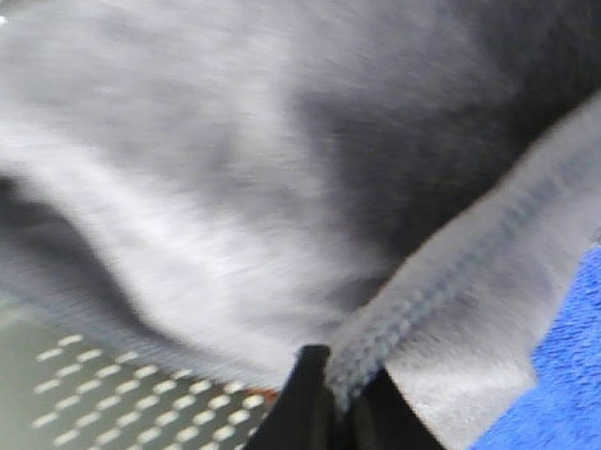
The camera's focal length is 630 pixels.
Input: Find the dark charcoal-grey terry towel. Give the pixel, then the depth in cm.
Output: 249,165, 16.4 centimetres
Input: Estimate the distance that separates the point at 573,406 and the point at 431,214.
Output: 9.0 centimetres.
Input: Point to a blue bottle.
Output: No blue bottle visible.
